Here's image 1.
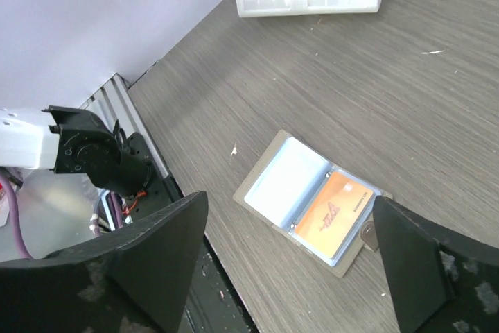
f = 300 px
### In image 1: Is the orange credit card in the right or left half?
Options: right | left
right

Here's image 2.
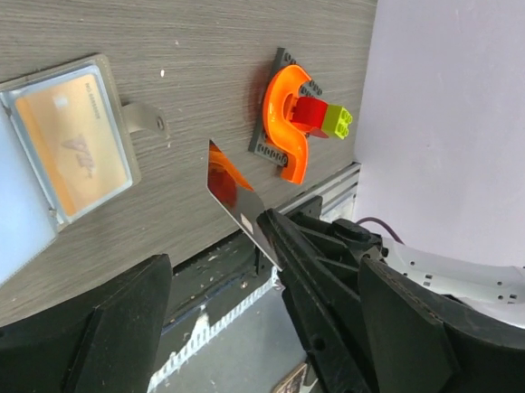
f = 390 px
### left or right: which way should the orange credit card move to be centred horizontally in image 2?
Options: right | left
right

